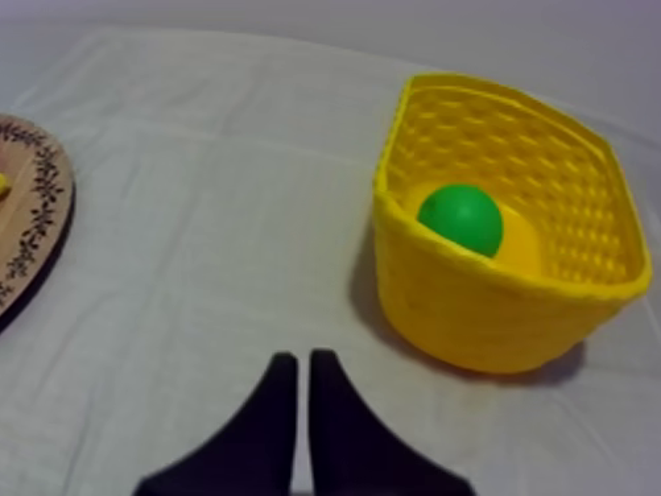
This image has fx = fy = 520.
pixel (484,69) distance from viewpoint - 61.0 centimeters.
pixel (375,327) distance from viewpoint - 33.1 centimeters.
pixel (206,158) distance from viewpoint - 41.9 centimeters.
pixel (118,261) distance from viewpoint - 32.7 centimeters.
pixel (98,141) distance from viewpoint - 41.1 centimeters.
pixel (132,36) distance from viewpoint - 56.4 centimeters.
